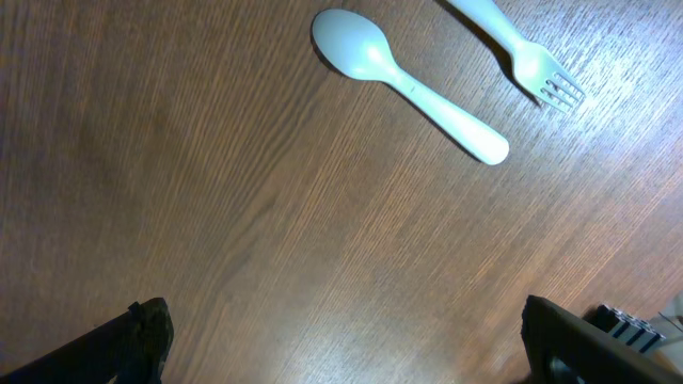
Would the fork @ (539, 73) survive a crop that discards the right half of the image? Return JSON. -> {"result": "no"}
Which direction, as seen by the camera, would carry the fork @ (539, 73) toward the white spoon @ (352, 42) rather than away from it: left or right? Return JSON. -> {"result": "left"}
